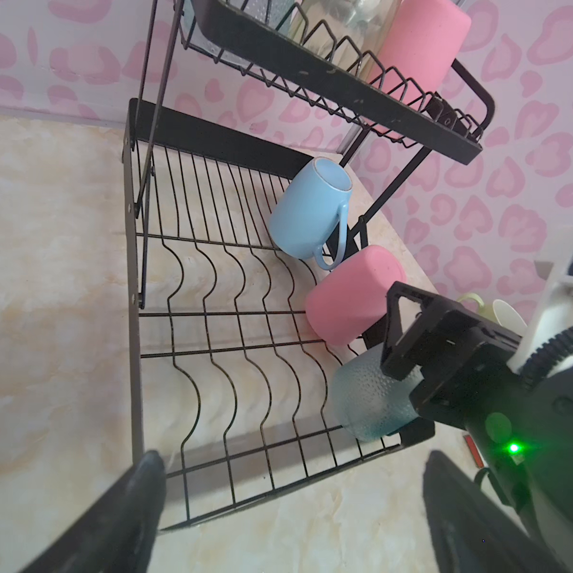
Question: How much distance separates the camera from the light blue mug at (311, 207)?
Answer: The camera is 38.5 centimetres from the light blue mug at (311, 207).

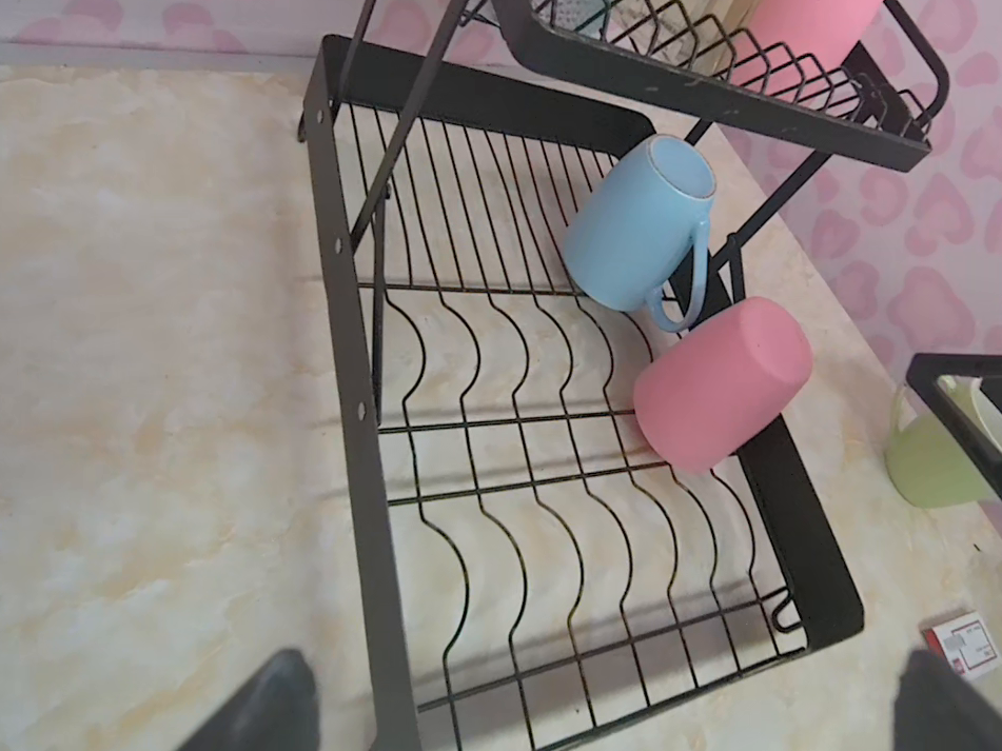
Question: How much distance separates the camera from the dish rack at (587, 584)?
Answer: The camera is 40.0 centimetres from the dish rack at (587, 584).

